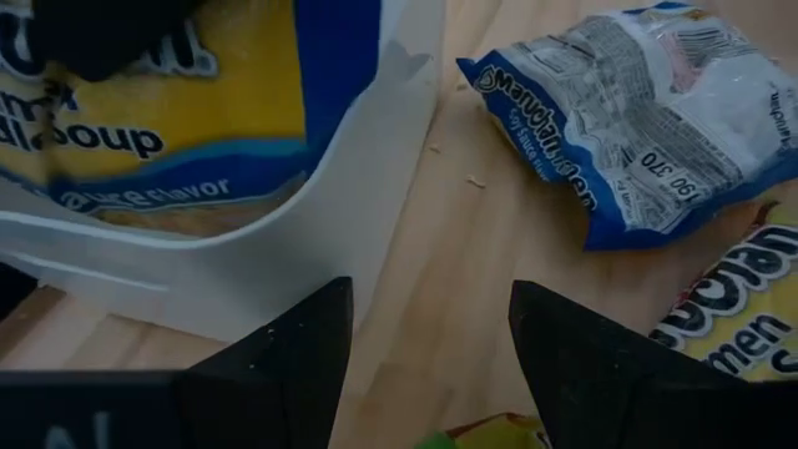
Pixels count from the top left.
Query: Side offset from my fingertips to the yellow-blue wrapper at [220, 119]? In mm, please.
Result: 53 left
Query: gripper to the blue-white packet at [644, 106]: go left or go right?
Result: right
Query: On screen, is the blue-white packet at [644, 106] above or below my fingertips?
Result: above
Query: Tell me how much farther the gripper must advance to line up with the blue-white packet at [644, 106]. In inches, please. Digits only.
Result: 2.9
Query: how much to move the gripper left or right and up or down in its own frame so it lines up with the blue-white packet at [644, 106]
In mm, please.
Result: 88 right, then 46 up
